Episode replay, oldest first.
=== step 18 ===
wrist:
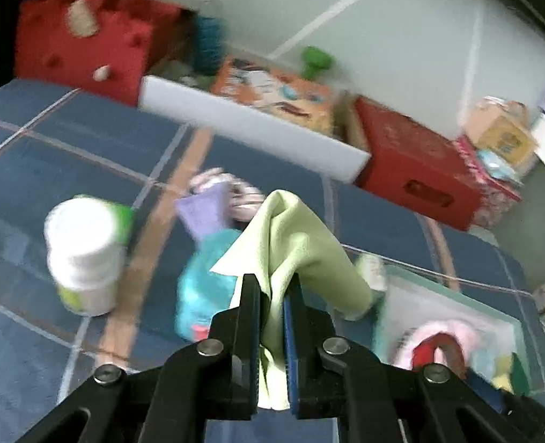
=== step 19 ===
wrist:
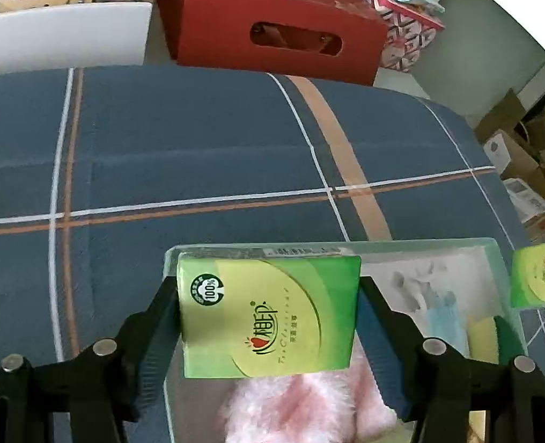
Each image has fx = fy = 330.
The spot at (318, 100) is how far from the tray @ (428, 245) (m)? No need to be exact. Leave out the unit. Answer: 0.18
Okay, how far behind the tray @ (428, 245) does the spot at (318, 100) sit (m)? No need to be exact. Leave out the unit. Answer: 0.08
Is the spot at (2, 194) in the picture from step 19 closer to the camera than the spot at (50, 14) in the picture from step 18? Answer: yes
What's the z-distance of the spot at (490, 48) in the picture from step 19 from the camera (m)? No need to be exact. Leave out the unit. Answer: 0.91
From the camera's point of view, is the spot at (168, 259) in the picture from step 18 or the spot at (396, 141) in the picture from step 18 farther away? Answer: spot at (396, 141) in the picture from step 18
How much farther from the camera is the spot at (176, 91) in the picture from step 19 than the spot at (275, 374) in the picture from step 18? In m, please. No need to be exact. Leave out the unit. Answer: 0.15
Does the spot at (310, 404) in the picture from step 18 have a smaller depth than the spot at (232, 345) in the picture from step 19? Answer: yes
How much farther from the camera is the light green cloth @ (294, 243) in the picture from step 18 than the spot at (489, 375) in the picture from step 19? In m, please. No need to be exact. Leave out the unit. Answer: 0.06
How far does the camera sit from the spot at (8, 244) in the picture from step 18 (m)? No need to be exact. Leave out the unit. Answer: 0.24
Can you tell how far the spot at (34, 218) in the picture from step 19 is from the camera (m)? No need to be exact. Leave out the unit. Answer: 0.16
